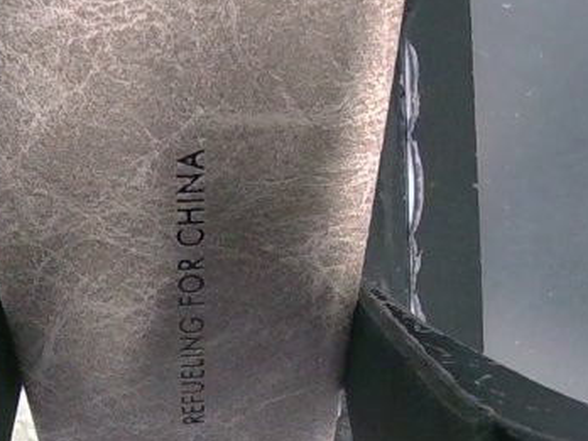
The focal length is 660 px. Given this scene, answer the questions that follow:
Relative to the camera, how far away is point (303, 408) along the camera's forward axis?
141mm

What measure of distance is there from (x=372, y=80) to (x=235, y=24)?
0.88 inches

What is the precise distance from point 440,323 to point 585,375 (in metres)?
0.131

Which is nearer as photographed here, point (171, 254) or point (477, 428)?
point (477, 428)

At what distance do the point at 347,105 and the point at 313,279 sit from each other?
0.113 feet

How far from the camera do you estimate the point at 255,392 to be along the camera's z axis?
0.135 metres

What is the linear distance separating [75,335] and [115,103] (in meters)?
0.047

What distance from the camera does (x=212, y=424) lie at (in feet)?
0.455

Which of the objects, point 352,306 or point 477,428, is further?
point 352,306

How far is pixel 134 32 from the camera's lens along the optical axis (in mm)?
87

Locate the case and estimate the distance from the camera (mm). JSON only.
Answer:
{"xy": [168, 124], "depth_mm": 96}

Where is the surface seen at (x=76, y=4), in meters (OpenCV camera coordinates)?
(-0.028, -0.028, 0.083)

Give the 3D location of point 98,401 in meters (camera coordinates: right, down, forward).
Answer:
(-0.039, 0.036, 0.128)

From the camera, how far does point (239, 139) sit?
10.0cm

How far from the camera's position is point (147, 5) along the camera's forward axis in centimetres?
8.5

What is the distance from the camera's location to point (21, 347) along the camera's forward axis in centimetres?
11.7

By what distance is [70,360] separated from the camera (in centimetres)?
12.0

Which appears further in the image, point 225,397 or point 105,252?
point 225,397
